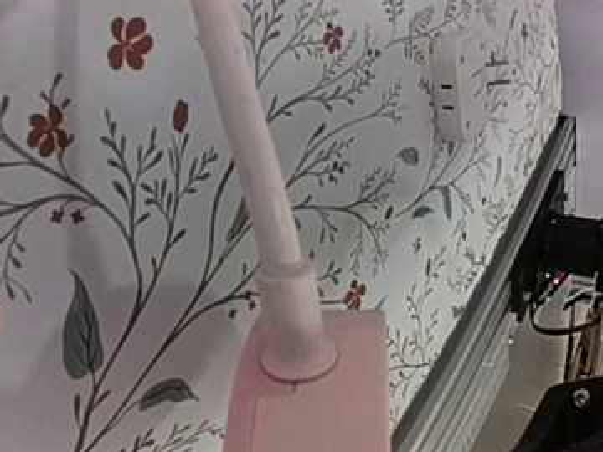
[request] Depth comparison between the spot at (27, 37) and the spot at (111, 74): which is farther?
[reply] the spot at (111, 74)
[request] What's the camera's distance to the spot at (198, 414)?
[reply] 19.8 cm
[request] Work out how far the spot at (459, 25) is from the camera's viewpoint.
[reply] 34.1 cm
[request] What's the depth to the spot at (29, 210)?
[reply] 13.6 cm
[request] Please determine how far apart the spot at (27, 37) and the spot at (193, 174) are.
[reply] 7.1 cm
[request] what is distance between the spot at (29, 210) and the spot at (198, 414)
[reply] 10.1 cm
